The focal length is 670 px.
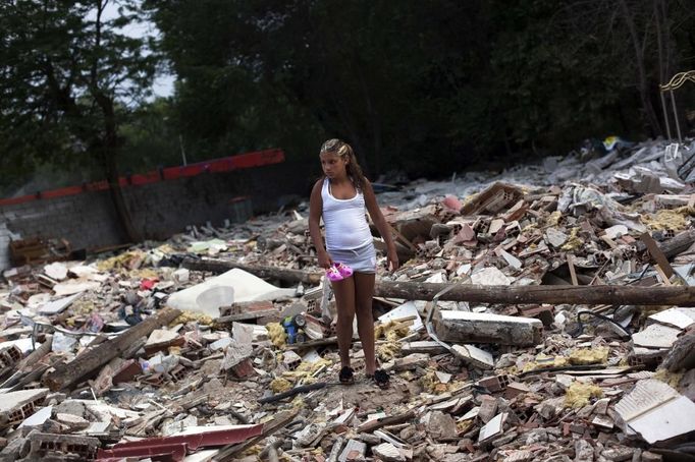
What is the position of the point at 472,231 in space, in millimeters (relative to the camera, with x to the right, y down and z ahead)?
(1448, 6, 7809)

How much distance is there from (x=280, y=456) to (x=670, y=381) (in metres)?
2.25

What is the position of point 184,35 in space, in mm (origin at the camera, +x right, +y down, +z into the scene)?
(-5319, -6419, 22031)

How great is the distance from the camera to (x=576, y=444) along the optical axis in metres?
3.46

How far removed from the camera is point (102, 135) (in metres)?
19.3

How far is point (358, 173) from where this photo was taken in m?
4.67

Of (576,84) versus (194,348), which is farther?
(576,84)

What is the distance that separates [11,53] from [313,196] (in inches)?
615

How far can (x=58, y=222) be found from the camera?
18.6 meters

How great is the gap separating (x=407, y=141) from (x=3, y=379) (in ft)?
60.2

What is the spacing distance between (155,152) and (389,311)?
2258cm

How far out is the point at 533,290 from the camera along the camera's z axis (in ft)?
17.4

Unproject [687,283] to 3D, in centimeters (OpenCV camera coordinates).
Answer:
(264, 41, 523)

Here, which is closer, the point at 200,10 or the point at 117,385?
the point at 117,385

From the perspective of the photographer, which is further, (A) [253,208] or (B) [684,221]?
(A) [253,208]

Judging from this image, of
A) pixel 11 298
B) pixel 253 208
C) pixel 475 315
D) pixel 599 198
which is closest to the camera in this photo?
pixel 475 315

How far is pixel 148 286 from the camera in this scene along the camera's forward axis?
955 centimetres

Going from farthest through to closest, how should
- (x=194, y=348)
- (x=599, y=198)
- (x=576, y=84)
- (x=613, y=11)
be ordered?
(x=576, y=84), (x=613, y=11), (x=599, y=198), (x=194, y=348)

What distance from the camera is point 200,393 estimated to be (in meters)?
5.34

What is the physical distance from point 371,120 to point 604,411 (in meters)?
20.3

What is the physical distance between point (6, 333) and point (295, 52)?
16275 mm

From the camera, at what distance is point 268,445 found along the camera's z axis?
406 centimetres

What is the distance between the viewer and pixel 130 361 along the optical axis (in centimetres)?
585
